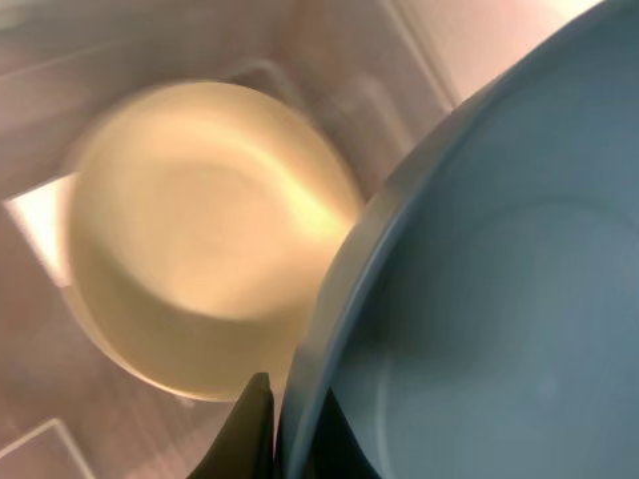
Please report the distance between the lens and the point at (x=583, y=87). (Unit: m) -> Around 0.115m.
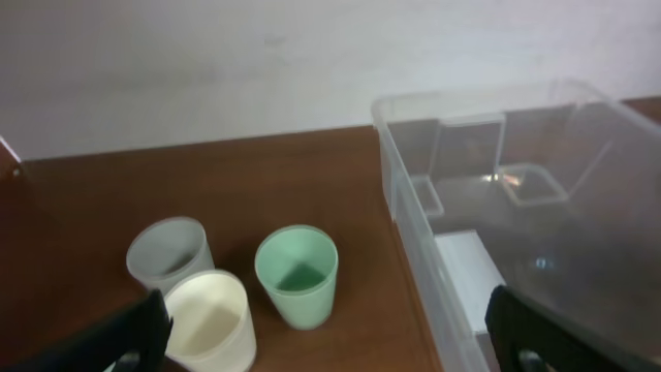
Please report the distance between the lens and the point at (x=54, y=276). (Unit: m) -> Around 0.420m.
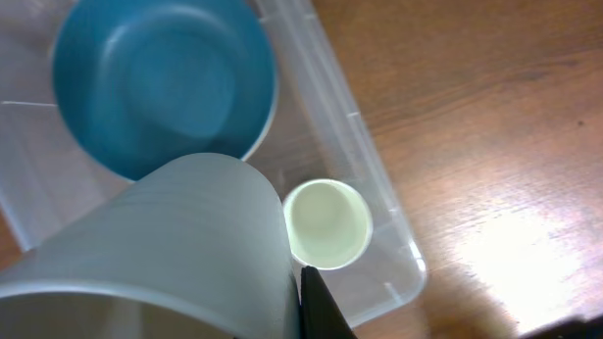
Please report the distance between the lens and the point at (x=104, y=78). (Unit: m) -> Around 0.322m.
